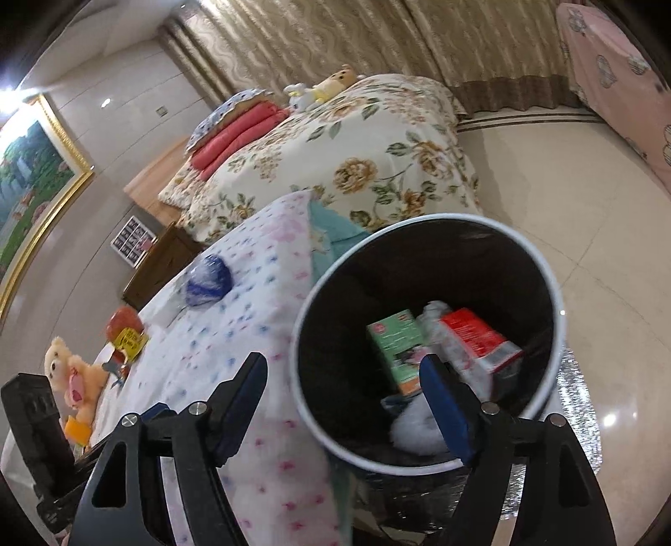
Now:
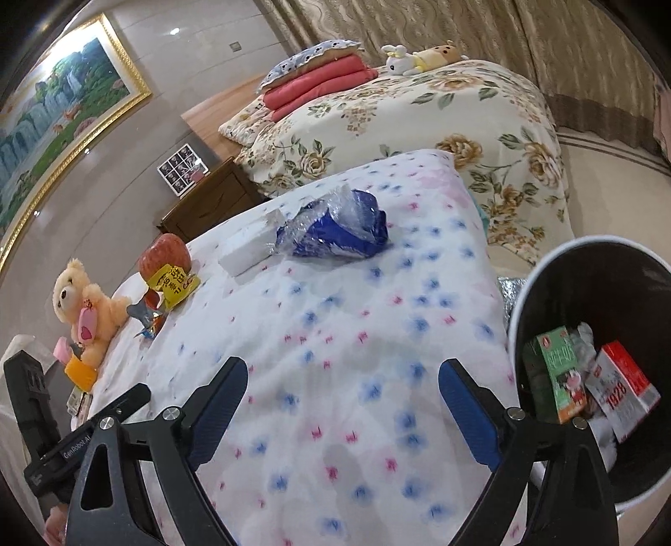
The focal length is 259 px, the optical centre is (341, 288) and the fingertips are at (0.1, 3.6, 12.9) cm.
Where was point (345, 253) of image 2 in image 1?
[208, 299]
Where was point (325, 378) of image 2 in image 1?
[196, 377]
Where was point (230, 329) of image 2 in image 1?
[162, 363]
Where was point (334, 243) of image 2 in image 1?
[200, 294]
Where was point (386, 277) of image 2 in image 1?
[227, 308]
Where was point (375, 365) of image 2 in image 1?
[215, 363]
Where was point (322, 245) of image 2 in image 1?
[196, 296]
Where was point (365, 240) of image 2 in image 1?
[212, 288]
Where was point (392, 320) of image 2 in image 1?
[222, 334]
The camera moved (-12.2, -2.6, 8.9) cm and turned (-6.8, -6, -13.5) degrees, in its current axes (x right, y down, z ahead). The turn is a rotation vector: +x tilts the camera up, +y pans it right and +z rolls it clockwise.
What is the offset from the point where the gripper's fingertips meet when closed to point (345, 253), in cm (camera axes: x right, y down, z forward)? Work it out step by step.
In image 1: (208, 299)
Lens distortion: too large to triangulate
Depth ≈ 19.2 cm
Right of the camera = (x − centre x) × depth / focal length = (345 − 341) × 19.2 / 259 = 0.3 cm
Down from the camera = (y − centre y) × depth / focal length = (253 − 288) × 19.2 / 259 = -2.6 cm
Offset = (right, down, depth) − fingertips = (0.3, -2.6, 19.2) − (0.1, 3.6, 12.9) = (0.2, -6.2, 6.3) cm
Between the fingers? no
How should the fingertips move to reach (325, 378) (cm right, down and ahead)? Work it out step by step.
In image 1: (196, 377)
Lens distortion: too large to triangulate
Depth ≈ 14.7 cm
Right of the camera ≈ -0.9 cm
Down from the camera ≈ 5.3 cm
Offset = (right, down, depth) − fingertips = (-0.9, 5.3, 14.7) − (0.1, 3.6, 12.9) = (-1.0, 1.7, 1.8) cm
Between the fingers? no
